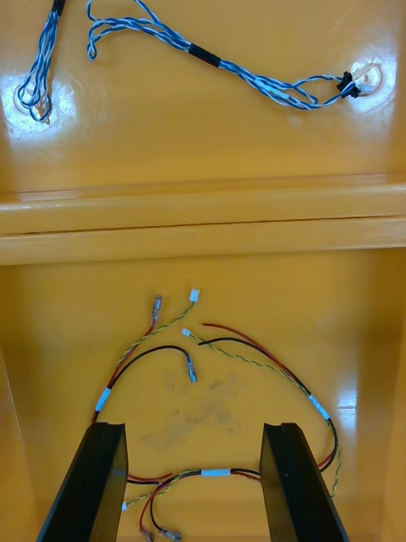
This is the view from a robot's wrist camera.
Question: Using depth, how far is the point at 147,23 from the point at 304,319 (centimeters)? Tell me briefly.
Answer: The distance is about 21.2 centimetres.

Question: Tell me which of the point at 150,51 and the point at 304,319 sits nearer to the lens. Tell me briefly.
Answer: the point at 150,51

Question: Depth-wise, the point at 375,296 or the point at 339,190: which comes first? Tell me briefly.
Answer: The point at 339,190 is in front.

